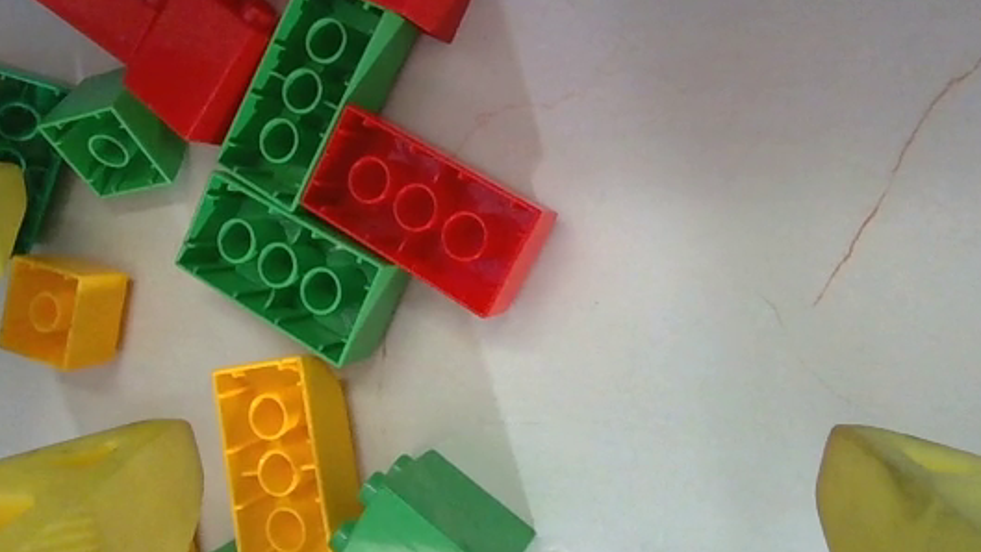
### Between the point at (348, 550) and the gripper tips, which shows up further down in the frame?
the point at (348, 550)

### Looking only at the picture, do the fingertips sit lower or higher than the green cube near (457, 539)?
higher

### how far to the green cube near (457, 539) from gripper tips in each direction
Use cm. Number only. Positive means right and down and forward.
-1.3, 8.4, 5.3

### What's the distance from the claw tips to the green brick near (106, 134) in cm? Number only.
19.2

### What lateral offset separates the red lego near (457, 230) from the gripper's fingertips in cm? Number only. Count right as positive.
-1.4

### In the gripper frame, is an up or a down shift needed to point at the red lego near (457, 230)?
down

